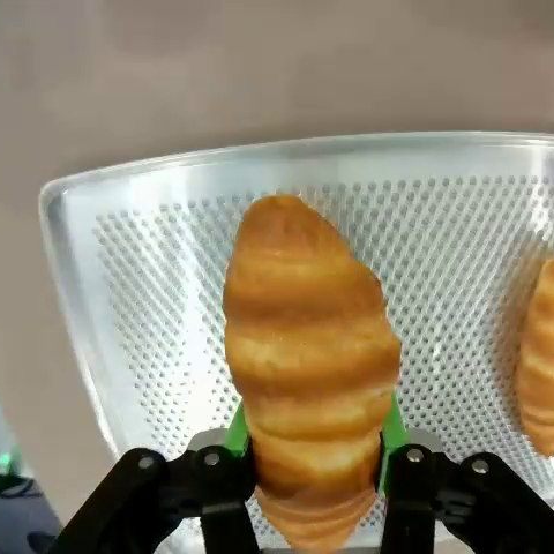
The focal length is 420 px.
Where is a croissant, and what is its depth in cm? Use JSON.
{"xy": [311, 341], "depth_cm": 10.0}
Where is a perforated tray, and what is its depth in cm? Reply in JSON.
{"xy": [454, 216], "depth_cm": 22.4}
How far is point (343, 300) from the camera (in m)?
0.103
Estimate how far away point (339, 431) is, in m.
0.101
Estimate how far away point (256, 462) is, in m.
0.109
